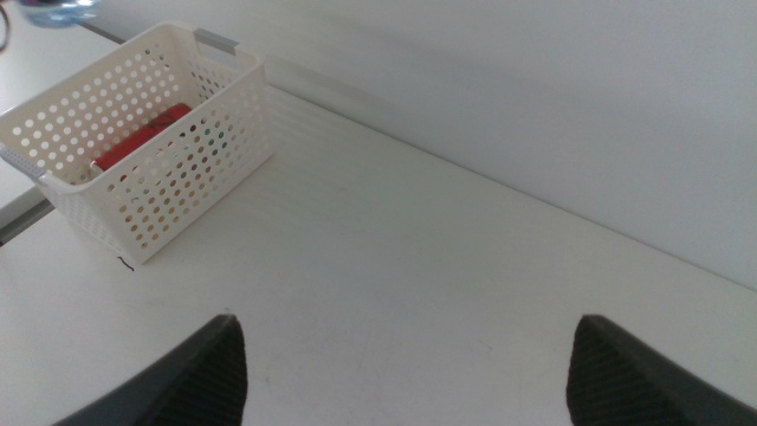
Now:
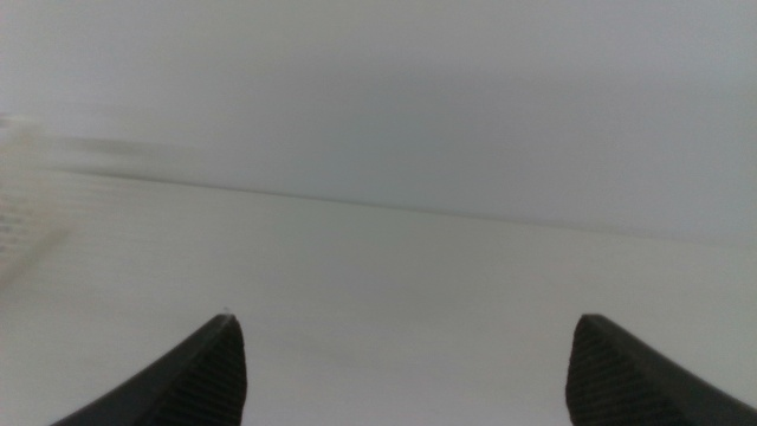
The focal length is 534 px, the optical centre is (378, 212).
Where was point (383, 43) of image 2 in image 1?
[648, 86]
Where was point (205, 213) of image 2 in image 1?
[407, 186]
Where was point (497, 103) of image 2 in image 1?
[755, 179]
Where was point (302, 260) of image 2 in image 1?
[492, 267]
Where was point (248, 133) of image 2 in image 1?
[466, 120]
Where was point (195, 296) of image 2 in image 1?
[393, 277]
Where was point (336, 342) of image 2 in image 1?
[514, 370]
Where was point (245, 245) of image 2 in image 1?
[440, 233]
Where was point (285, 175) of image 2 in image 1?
[489, 165]
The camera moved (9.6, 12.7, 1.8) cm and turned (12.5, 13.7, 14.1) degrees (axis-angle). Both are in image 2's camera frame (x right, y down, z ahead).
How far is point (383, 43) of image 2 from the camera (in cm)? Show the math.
Match in image 1: (648, 86)
Lens distortion: small
Corrected for the turn = (648, 86) rotated by (-12.5, -13.7, -14.1) degrees = (477, 169)
Parallax in y = 169 - 43 = 126 px
Pixels from centre = 169 - 212 = -43 px
Depth = (focal length · move down - pixels from centre · move ahead) / parallax = (534 · 12.7 - (-43) · 1.8) / 126 = (6781.8 - (-77.4)) / 126 = 6859.2 / 126 = 54.4 cm
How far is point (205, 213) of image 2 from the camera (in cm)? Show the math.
Match in image 1: (407, 186)
Lens distortion: small
Corrected for the turn = (407, 186) rotated by (-12.5, -13.7, -14.1) degrees = (286, 313)
Parallax in y = 313 - 213 = 100 px
Pixels from centre = 313 - 212 = 101 px
Depth = (focal length · move down - pixels from centre · move ahead) / parallax = (534 · 12.7 - 101 · 1.8) / 100 = (6781.8 - 181.8) / 100 = 6600 / 100 = 66.0 cm
